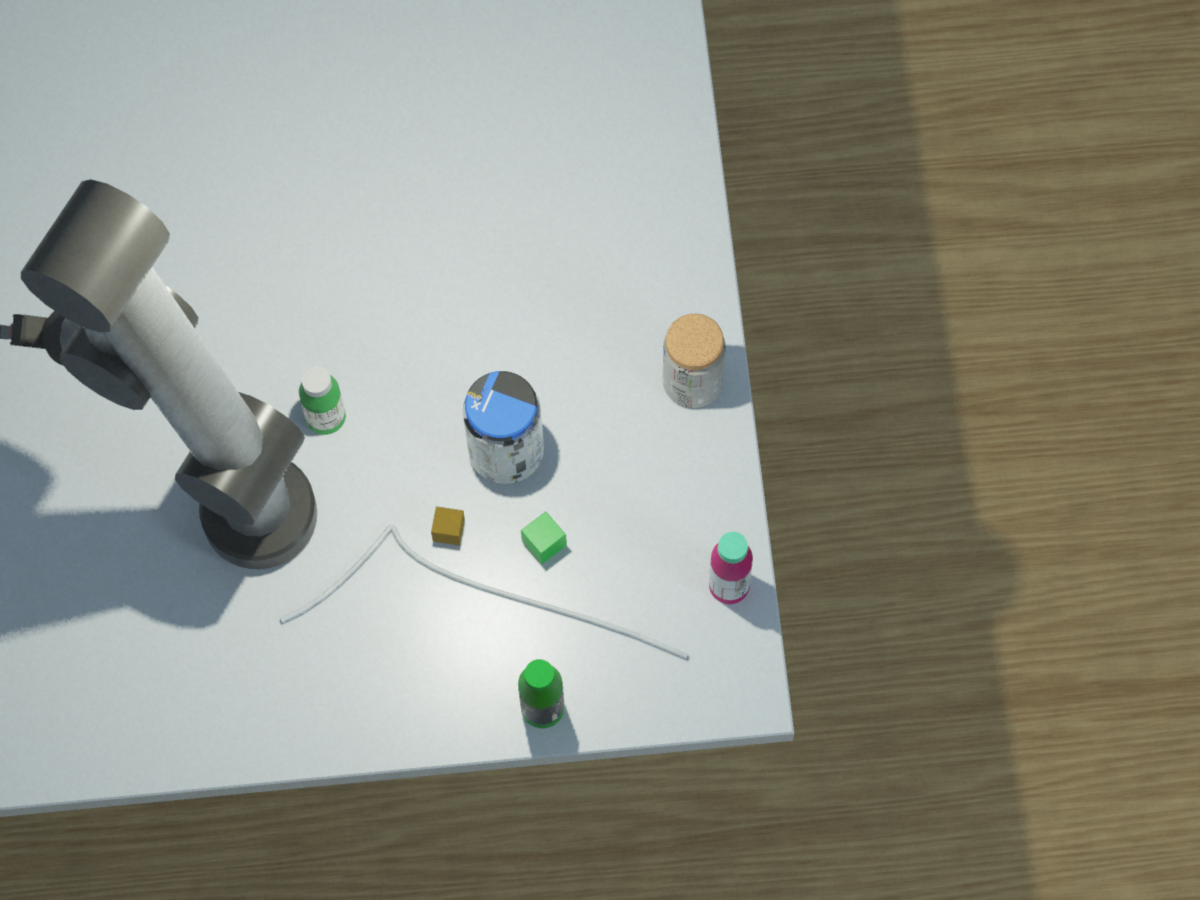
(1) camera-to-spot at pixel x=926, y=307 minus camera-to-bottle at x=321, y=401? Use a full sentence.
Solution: Behind the bottle at x=321, y=401, at a greater camera distance, sits the spot at pixel x=926, y=307, by 1.02 m.
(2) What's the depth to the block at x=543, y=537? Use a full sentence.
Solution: The estimated depth of the block at x=543, y=537 from the camera is 2.97 m.
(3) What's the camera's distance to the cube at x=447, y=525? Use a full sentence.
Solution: By my estimate, the cube at x=447, y=525 is 2.98 m from the camera.
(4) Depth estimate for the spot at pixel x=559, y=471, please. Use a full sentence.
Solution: The distance from the camera to the spot at pixel x=559, y=471 is 3.04 m.
